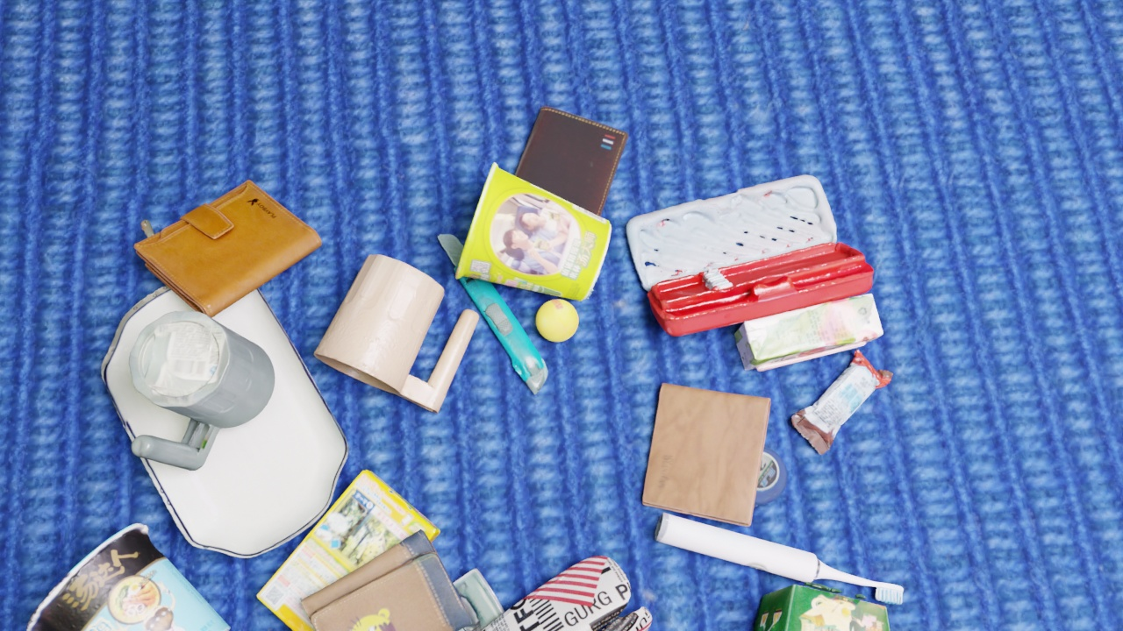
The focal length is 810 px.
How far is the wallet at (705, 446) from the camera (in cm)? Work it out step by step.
Endpoints: (717, 390), (696, 516)
True span ≈ 11.5 cm
Apparent span = √((717 − 696)² + (516 − 390)²) = 128 px
Distance from the camera = focal length × true span ÷ apparent span = 810 × 11.5 ÷ 128 = 72.8 cm
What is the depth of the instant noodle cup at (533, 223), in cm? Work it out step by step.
Endpoints: (472, 218), (603, 262)
True span ≈ 12.8 cm
Apparent span = √((603 − 472)² + (262 − 218)²) = 138 px
Distance from the camera = focal length × true span ÷ apparent span = 810 × 12.8 ÷ 138 = 75.1 cm
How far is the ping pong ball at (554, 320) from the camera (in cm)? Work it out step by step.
Endpoints: (534, 320), (579, 320)
True span ≈ 4.2 cm
Apparent span = 579 − 534 = 45 px
Distance from the camera = focal length × true span ÷ apparent span = 810 × 4.2 ÷ 45 = 75.6 cm
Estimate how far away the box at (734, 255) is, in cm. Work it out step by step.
Endpoints: (650, 305), (864, 255)
True span ≈ 20.9 cm
Apparent span = √((864 − 650)² + (305 − 255)²) = 220 px
Distance from the camera = focal length × true span ÷ apparent span = 810 × 20.9 ÷ 220 = 77.0 cm
